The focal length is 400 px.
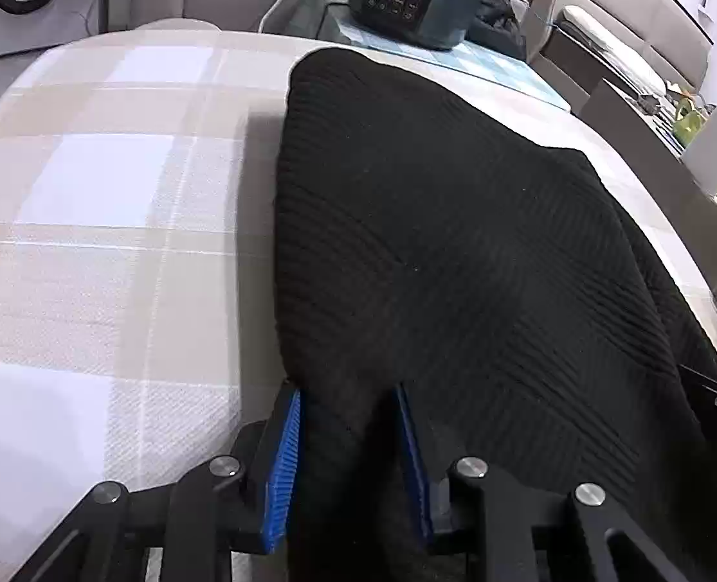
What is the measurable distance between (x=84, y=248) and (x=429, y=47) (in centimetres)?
87.9

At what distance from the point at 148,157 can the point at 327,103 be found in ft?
0.385

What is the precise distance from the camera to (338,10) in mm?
816

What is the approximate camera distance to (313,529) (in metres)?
0.113

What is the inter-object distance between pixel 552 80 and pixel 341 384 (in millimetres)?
2634

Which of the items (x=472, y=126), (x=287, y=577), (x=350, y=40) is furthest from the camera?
(x=350, y=40)

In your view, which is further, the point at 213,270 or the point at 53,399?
the point at 213,270

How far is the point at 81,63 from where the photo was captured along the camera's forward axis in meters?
0.269

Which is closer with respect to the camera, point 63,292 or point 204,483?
point 204,483

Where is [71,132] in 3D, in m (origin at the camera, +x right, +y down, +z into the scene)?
(-0.207, -0.115, 0.213)

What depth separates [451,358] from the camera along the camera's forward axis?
0.160 m

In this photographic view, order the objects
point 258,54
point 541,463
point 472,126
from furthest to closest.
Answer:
1. point 258,54
2. point 472,126
3. point 541,463

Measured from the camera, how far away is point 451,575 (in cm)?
10.7

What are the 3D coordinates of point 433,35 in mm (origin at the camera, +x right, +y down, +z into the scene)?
(172, -576, 749)

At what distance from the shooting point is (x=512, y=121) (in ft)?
1.316

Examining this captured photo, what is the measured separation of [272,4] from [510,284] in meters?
1.424

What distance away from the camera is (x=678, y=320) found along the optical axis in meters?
0.231

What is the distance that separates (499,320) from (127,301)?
0.564ft

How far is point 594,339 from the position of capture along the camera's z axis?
0.649ft

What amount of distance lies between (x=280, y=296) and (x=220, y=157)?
0.125 m

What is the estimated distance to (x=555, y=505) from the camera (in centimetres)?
7.2

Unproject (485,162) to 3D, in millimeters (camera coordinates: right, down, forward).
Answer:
(84, -84, 243)

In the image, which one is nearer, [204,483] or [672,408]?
[204,483]
